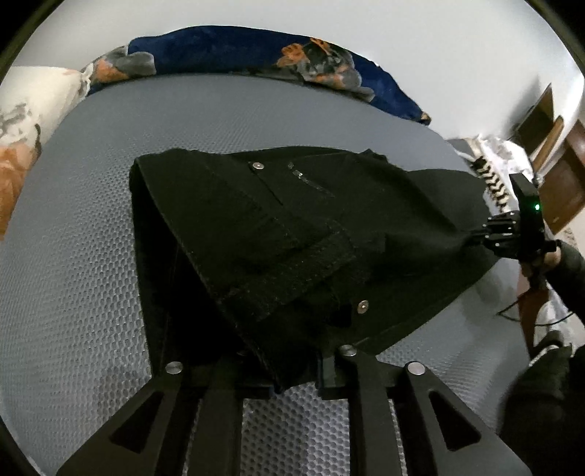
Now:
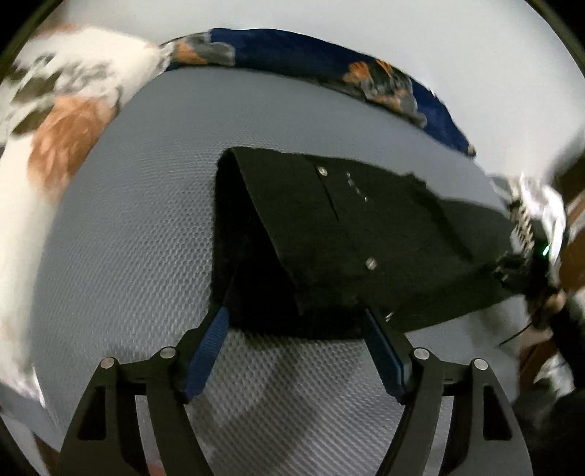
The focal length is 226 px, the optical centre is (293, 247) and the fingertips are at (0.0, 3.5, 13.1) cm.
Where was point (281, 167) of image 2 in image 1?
[199, 171]
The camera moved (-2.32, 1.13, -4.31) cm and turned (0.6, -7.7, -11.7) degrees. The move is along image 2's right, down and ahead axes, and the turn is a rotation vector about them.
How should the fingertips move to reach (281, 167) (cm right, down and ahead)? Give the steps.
Same point in image 1: (199, 171)
Lens distortion: too large to triangulate
Depth by eye ≈ 19.2 cm
Right of the camera ≈ -1.1 cm
Down from the camera ≈ -7.1 cm
Offset = (right, down, depth) − fingertips = (-1.1, -7.1, 19.2) − (0.0, 3.5, 13.1) = (-1.1, -10.6, 6.1) cm
Between the fingers? no
